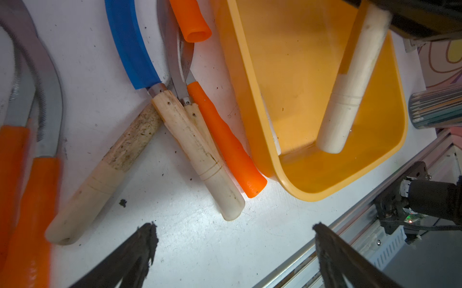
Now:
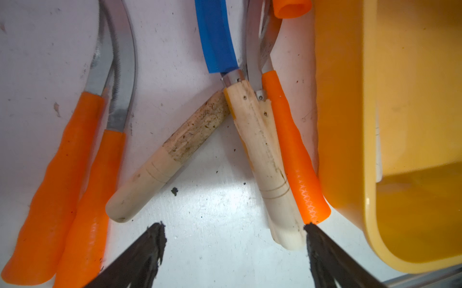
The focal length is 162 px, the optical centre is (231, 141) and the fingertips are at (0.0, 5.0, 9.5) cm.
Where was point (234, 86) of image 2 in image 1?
[158, 95]
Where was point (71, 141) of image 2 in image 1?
out of view
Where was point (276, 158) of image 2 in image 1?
[206, 146]
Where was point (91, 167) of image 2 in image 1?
[22, 199]
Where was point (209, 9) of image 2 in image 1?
[127, 40]
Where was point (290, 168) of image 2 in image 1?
[226, 155]
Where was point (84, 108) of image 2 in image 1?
[6, 141]
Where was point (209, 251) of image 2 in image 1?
[169, 251]
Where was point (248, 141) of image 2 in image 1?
[179, 137]
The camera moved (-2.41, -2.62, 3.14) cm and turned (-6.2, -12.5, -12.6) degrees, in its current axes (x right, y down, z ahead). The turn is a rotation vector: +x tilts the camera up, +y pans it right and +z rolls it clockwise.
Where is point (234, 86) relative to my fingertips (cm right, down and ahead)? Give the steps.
In image 1: (158, 95)
Lens distortion: small
Corrected for the turn = (158, 95) rotated by (6.2, 12.5, 12.6) degrees = (208, 68)
Disparity in x = 208 - 234 = -26 px
Pixels from centre = 208 - 231 = -23 px
Depth = (focal length * move right - pixels from centre * move ahead) / disparity = (162 * (-2.41) - (-23) * 3.14) / (-26) = (-390.42 - (-72.22)) / (-26) = -318.2 / (-26) = 12.2 cm
Right of the camera = (x - centre x) * depth / focal length = (234 - 231) * 12.2 / 162 = 0.2 cm
Down from the camera = (y - centre y) * depth / focal length = (86 - 141) * 12.2 / 162 = -4.1 cm
From the fingertips = (right, down, depth) - fingertips = (0.2, -4.1, 12.2) - (0.0, 5.0, 9.5) = (0.2, -9.1, 2.7) cm
Between the fingers? no
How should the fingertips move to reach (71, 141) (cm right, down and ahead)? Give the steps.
In image 1: out of view, so can't triangulate
Depth by eye ≈ 12.6 cm
Right of the camera = (x - centre x) * depth / focal length = (71 - 231) * 12.6 / 162 = -12.4 cm
Down from the camera = (y - centre y) * depth / focal length = (141 - 141) * 12.6 / 162 = 0.0 cm
From the fingertips = (right, down, depth) - fingertips = (-12.4, 0.0, 12.6) - (0.0, 5.0, 9.5) = (-12.4, -5.0, 3.1) cm
Between the fingers? no
